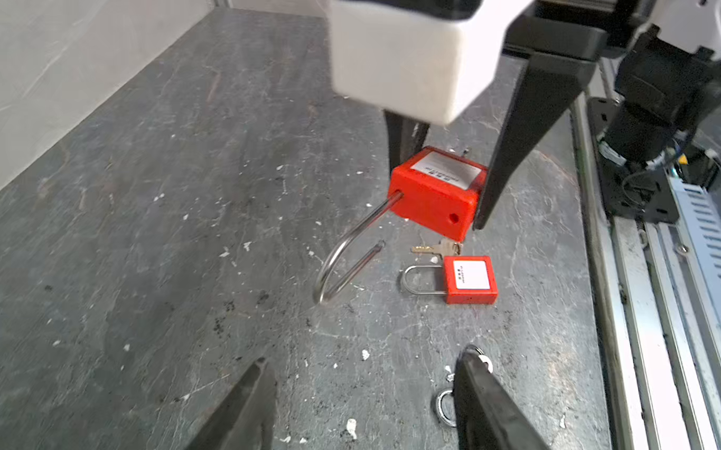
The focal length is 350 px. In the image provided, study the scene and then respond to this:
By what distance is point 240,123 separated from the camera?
0.513 m

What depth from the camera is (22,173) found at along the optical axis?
18.67 inches

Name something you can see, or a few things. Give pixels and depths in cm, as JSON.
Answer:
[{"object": "table", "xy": [78, 264], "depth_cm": 39.4}]

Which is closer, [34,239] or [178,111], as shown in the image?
[34,239]

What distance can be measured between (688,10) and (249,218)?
472 mm

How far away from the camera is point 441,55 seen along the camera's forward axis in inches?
2.32

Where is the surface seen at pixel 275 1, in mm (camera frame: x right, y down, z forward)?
(-192, -474, 754)

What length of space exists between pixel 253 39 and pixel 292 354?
22.12 inches

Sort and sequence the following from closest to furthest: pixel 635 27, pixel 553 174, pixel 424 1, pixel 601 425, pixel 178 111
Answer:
pixel 424 1 < pixel 635 27 < pixel 601 425 < pixel 553 174 < pixel 178 111

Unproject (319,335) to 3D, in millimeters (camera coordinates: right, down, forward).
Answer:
(-37, 92, 340)

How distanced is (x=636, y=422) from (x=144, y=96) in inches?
28.00

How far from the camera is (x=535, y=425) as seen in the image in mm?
294

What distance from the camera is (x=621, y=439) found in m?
0.288

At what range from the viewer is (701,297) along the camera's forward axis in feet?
1.104

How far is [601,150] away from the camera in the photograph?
1.398 feet

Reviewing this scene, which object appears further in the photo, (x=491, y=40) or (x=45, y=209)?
(x=45, y=209)

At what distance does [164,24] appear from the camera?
652mm

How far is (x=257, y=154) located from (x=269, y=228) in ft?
0.390
